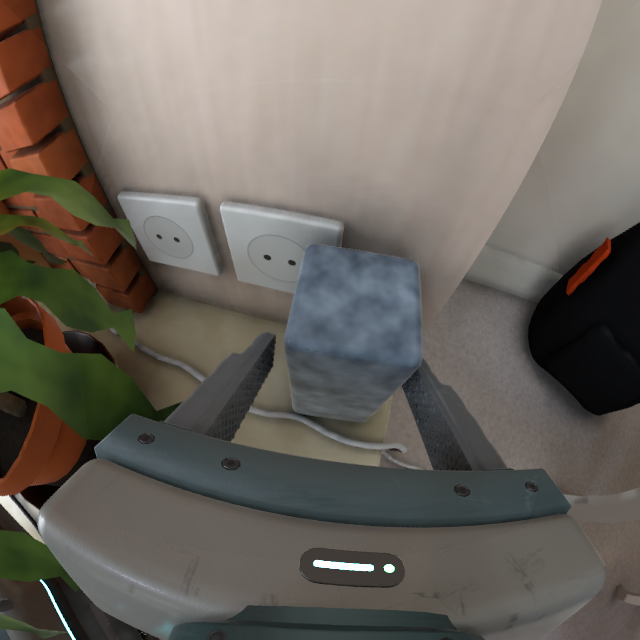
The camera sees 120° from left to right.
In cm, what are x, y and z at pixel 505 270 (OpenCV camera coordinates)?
(41.0, -10.9, 58.6)

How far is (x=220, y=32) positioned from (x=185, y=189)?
11.5 centimetres

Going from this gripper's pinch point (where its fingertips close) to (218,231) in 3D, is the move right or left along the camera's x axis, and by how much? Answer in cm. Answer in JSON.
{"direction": "left", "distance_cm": 9.2}

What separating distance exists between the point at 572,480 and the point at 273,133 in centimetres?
74.8

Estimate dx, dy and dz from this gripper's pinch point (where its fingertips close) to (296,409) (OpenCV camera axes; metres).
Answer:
(-0.034, 0.049, 0.049)

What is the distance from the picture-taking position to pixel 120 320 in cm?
14.2

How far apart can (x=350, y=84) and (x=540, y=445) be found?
2.141 ft

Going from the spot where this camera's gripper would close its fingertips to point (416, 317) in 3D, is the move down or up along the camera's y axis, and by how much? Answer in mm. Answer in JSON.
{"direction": "up", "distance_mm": 29}

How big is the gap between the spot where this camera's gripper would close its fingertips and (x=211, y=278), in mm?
156

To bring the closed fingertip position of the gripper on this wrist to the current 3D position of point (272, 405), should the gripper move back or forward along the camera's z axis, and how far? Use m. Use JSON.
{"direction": "forward", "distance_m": 0.068}

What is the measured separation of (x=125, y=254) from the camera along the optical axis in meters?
0.256

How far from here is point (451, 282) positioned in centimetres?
20.4

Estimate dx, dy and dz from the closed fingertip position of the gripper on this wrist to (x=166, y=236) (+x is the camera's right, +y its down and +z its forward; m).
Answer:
(-0.140, -0.097, 0.019)

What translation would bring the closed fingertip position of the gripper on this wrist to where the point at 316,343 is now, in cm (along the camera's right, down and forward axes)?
(-1.6, -1.7, -6.2)

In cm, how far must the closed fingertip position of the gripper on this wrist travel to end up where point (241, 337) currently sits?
13.9

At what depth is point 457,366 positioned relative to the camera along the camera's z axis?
0.541 metres

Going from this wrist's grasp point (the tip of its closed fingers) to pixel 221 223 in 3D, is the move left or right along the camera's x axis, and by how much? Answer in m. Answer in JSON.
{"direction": "left", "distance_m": 0.087}

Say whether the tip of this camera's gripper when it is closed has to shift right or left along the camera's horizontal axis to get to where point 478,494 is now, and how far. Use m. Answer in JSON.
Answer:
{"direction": "right", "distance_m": 0.027}

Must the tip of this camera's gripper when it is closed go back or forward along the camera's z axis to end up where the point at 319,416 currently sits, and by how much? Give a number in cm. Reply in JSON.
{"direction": "forward", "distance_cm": 5.9}

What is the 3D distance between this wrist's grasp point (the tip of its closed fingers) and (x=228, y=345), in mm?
144
